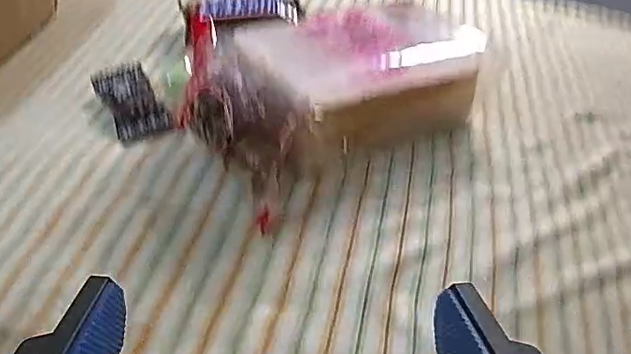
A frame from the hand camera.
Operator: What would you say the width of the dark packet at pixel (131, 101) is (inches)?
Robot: It's about 1.0 inches across.
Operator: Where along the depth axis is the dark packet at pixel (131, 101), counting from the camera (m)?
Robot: About 0.246 meters.
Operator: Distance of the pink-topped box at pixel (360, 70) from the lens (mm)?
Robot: Approximately 221 millimeters.
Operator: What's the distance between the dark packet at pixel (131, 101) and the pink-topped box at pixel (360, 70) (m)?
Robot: Somewhere around 0.105 meters.
